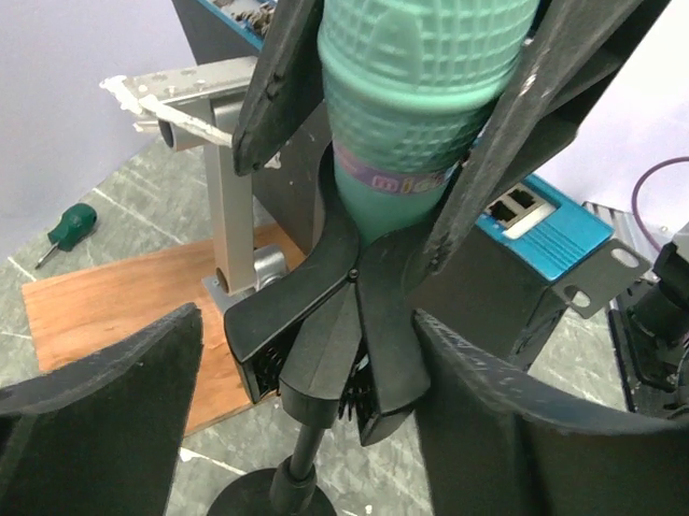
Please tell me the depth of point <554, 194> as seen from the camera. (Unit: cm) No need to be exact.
23cm from the camera.
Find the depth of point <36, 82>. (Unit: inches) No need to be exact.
Maybe 19in.
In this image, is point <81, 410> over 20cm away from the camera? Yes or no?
no
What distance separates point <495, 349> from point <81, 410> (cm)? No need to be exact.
~25cm
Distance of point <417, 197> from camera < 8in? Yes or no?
yes
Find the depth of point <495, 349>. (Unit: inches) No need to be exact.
Approximately 11in.
